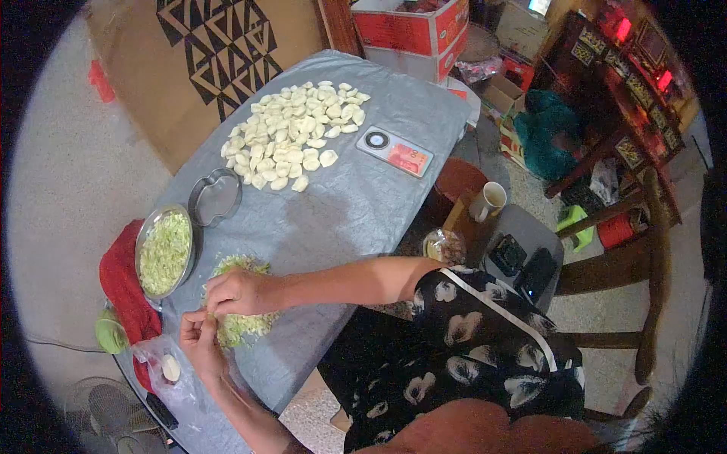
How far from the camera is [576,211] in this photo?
3.640 feet

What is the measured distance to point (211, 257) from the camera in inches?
15.89

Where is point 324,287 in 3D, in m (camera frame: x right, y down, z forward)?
(-0.059, 0.093, 0.336)

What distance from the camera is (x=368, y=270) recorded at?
351mm

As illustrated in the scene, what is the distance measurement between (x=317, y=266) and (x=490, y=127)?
159.6 cm

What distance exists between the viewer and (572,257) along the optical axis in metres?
1.141

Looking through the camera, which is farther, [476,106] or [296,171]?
[476,106]

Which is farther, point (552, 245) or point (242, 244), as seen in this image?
point (552, 245)

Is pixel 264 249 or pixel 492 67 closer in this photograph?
pixel 264 249

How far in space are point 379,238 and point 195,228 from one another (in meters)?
0.403

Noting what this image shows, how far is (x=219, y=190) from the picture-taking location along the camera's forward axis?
1.536ft

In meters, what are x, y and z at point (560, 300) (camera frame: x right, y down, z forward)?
(1.315, 0.499, 1.082)

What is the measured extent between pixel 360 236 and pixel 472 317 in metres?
0.248

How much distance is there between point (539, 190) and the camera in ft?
4.224

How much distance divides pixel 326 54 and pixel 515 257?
860 millimetres

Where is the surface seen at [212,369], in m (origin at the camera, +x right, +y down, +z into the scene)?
(-0.232, 0.220, 0.249)

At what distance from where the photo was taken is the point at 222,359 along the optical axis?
0.279m

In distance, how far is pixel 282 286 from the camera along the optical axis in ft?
1.038

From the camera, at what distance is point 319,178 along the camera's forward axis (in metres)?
0.469

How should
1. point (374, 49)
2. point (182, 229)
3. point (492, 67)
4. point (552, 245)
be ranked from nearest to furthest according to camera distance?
point (182, 229), point (552, 245), point (374, 49), point (492, 67)

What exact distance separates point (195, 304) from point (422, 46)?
1.071 metres

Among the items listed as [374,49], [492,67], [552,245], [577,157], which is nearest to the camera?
[552,245]

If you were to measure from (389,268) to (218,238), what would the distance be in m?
0.351
